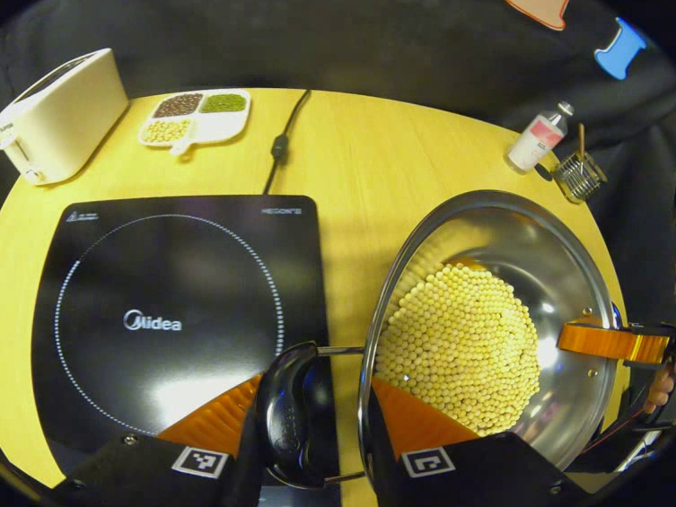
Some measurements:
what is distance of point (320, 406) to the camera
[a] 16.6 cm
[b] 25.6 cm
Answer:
[a] 16.6 cm
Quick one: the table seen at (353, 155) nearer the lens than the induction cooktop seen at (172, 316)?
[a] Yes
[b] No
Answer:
[b] No
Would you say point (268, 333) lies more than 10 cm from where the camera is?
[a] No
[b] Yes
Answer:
[b] Yes
